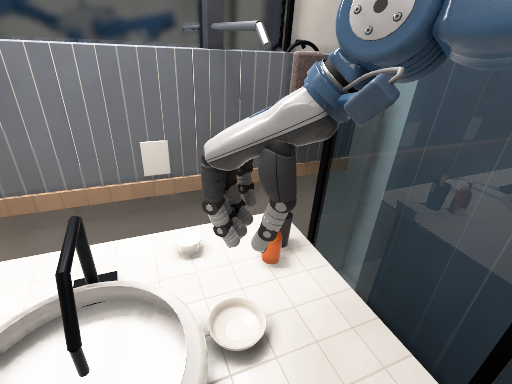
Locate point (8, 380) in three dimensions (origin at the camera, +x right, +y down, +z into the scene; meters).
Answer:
(-0.450, 0.343, 0.521)

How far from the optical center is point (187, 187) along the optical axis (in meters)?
1.216

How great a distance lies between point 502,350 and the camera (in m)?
0.688

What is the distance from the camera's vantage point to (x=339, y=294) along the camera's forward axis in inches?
29.85

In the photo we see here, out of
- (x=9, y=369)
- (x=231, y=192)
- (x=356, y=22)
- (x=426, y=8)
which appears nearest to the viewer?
(x=426, y=8)

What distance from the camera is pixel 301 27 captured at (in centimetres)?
120.6

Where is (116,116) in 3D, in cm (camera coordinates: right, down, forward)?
(-48.4, -26.2, 99.6)

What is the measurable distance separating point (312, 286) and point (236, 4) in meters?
1.015

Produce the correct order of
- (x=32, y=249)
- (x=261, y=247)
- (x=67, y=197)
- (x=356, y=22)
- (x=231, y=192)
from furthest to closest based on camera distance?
(x=32, y=249)
(x=67, y=197)
(x=231, y=192)
(x=261, y=247)
(x=356, y=22)

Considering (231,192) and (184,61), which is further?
(184,61)

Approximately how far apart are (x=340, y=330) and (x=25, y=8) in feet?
4.080

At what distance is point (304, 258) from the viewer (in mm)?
876

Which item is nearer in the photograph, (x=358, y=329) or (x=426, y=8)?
(x=426, y=8)

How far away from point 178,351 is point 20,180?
32.68 inches

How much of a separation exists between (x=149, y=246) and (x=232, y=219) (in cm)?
58.6

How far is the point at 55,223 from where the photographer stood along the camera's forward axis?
1.178 metres

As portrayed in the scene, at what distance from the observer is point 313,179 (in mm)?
1623

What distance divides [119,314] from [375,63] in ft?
2.306

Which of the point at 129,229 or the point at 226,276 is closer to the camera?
the point at 226,276

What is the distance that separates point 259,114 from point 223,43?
3.120 ft

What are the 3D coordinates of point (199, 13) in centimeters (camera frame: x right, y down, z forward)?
(-20.2, -63.9, 102.6)

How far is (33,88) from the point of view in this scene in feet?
2.864

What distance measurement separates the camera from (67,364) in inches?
21.72
